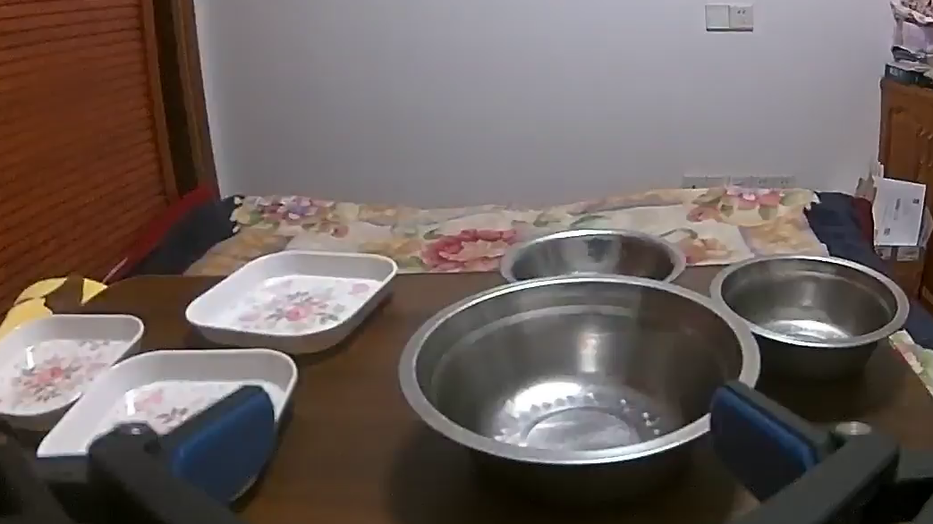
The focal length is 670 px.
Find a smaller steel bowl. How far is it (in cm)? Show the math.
Pixel: (580, 250)
Endpoints: (505, 254), (682, 255)
Size in pixels = √((682 − 505)² + (255 − 254)²) = 177 px
True size ≈ 13.3 cm
Distance = focal length × true size ÷ size in pixels = 670 × 13.3 ÷ 177 = 50.3 cm
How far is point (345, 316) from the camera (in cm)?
46.7
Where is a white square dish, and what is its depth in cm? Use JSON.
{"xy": [28, 380], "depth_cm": 41.7}
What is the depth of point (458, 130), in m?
2.345
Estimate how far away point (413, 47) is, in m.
2.270
